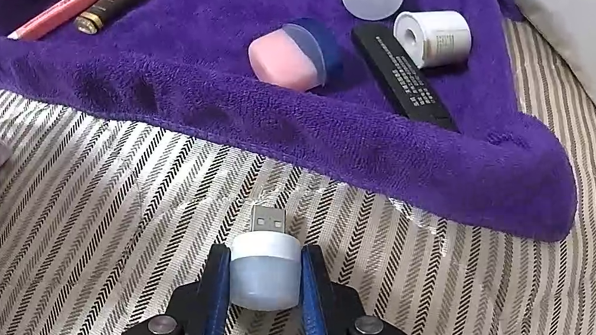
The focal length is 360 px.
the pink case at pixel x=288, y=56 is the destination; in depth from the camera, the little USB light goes farther
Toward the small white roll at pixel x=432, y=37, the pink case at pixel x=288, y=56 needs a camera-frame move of 0.068 m right, 0.013 m up and 0.001 m back.
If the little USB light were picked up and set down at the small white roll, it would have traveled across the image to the right.
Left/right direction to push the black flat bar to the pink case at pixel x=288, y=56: left.
